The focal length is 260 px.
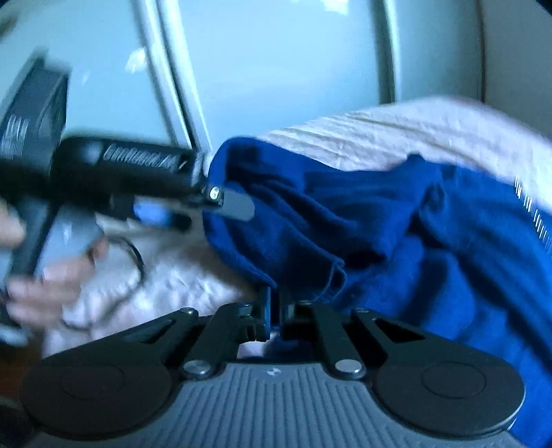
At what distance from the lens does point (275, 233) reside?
0.649 feet

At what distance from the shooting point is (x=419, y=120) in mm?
396

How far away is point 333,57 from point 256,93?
0.289 meters

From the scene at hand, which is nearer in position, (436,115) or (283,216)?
(283,216)

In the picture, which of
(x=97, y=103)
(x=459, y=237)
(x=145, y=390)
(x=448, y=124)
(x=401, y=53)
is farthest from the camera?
(x=401, y=53)

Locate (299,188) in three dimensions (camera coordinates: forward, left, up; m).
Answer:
(0.245, -0.024, 0.041)

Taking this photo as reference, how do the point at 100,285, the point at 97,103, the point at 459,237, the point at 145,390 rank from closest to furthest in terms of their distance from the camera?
the point at 145,390 < the point at 459,237 < the point at 100,285 < the point at 97,103

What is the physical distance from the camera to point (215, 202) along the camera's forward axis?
0.522 feet

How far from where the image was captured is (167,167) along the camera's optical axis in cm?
12.9

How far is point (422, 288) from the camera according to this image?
0.458 ft

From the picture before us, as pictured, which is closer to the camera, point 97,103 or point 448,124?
point 448,124

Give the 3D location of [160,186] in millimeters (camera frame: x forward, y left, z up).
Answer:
(130, 63, 24)

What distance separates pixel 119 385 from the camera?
0.043 meters

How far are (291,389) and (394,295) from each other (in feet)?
0.375

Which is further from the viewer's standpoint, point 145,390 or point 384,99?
point 384,99

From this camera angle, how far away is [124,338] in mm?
62

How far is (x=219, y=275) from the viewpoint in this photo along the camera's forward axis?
0.638 feet

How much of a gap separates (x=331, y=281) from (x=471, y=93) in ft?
4.874

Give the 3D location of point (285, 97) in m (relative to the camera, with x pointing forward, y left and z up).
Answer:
(0.704, -0.030, 0.405)

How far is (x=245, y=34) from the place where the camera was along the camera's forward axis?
0.553 metres

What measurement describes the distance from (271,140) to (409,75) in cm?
80.7

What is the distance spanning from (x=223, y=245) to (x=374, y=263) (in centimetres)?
11.4

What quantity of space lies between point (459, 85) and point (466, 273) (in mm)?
1292
